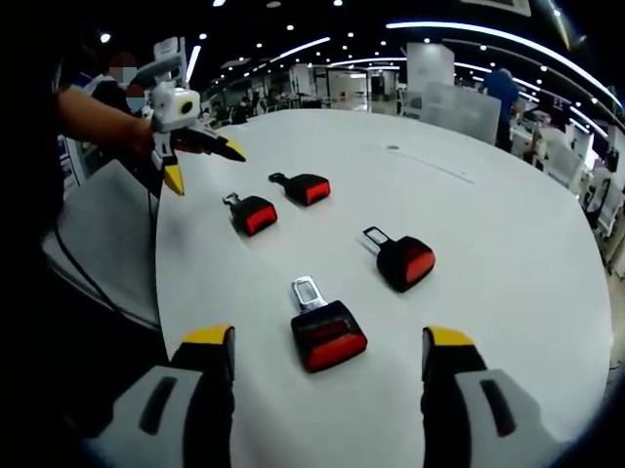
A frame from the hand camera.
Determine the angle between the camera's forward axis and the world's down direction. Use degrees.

50°

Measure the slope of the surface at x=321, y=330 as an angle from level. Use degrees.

2°

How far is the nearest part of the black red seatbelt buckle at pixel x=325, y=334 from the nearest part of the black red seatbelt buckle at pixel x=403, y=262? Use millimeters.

59 mm

